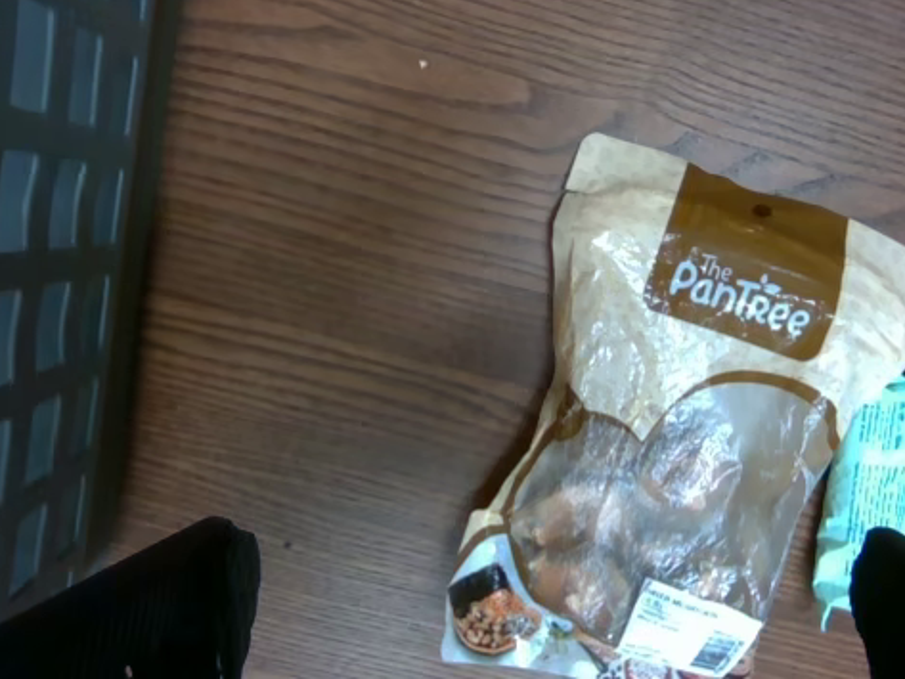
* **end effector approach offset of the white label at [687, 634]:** 10.1 cm
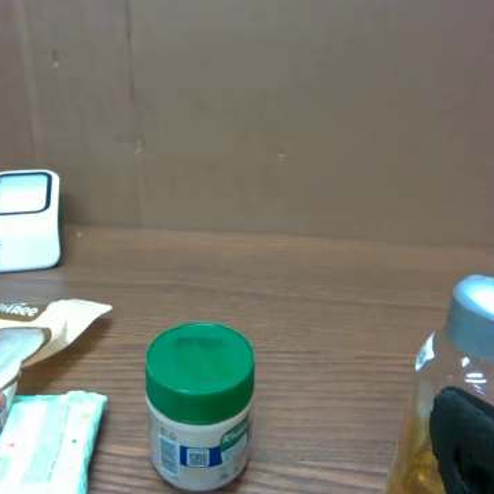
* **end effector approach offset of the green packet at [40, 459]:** 11.7 cm
